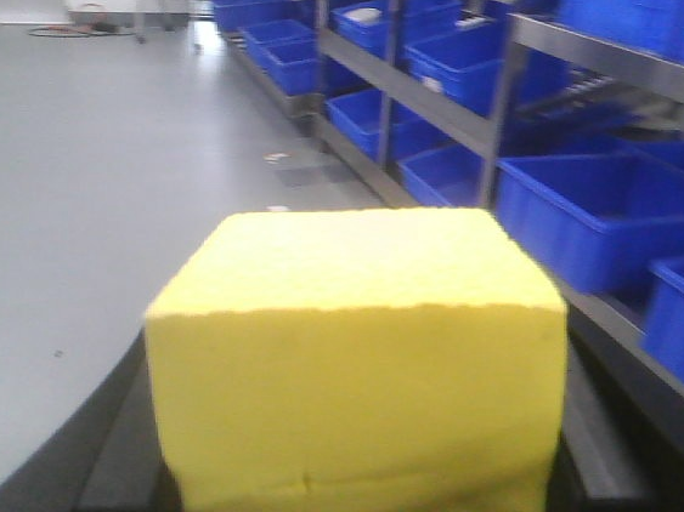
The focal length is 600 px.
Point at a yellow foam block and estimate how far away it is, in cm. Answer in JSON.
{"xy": [352, 360], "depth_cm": 7.8}
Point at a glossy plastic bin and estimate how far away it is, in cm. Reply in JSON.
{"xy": [558, 202], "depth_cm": 126.2}
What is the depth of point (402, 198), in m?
2.09
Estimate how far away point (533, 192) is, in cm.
134.7
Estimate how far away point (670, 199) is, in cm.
142.8
